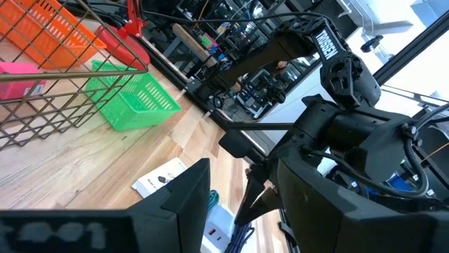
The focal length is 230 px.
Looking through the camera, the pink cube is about 25 cm away.
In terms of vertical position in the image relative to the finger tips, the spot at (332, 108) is further up.
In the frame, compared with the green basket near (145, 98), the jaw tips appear lower.
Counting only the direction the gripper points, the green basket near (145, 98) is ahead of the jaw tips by 38 cm.
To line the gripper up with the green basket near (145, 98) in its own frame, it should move 18 cm left and 5 cm down.
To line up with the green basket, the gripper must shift left.
